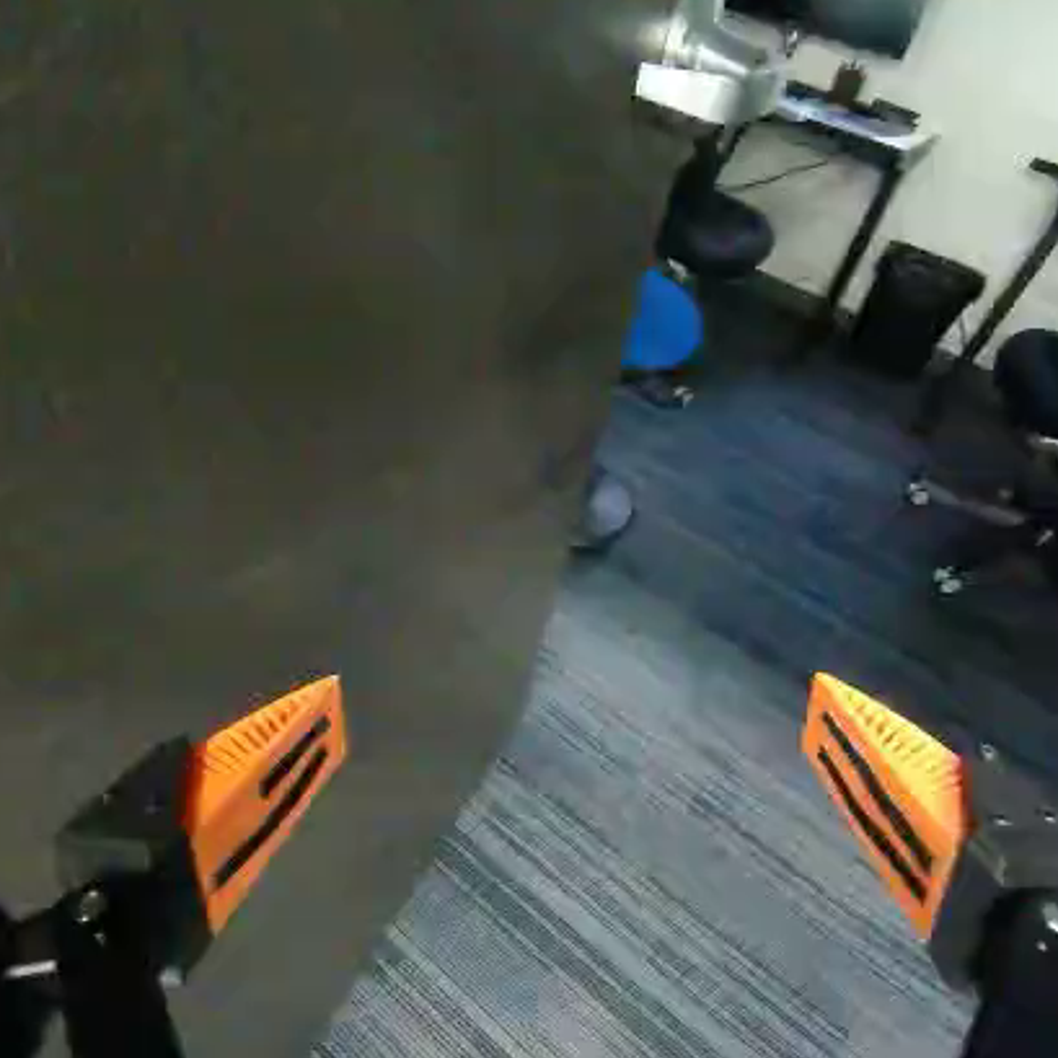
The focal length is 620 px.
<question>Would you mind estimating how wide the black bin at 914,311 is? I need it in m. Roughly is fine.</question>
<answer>Probably around 0.31 m.</answer>
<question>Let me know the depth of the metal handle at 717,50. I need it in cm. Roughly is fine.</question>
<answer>Its depth is about 35 cm.</answer>
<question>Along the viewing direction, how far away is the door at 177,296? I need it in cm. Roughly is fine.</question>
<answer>The depth is 16 cm.</answer>
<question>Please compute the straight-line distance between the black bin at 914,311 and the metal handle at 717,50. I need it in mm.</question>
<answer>My estimate is 2395 mm.</answer>
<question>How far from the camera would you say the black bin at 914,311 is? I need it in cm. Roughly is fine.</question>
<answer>Approximately 231 cm.</answer>
